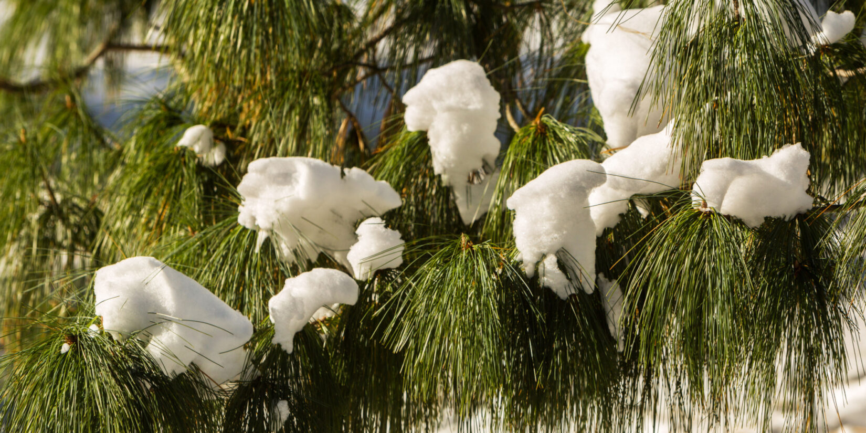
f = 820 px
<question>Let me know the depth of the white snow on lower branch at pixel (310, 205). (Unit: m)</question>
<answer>0.92 m or so.</answer>
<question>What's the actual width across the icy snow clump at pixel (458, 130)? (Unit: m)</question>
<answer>Somewhere near 0.11 m.</answer>
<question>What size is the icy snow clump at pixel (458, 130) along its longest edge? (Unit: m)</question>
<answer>close to 0.18 m</answer>
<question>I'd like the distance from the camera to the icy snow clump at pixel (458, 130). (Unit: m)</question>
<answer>About 0.95 m.</answer>
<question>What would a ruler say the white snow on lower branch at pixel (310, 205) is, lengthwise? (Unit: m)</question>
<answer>0.18 m.</answer>
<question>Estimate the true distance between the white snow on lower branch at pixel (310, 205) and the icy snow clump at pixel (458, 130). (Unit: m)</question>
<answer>I get 0.19 m.</answer>
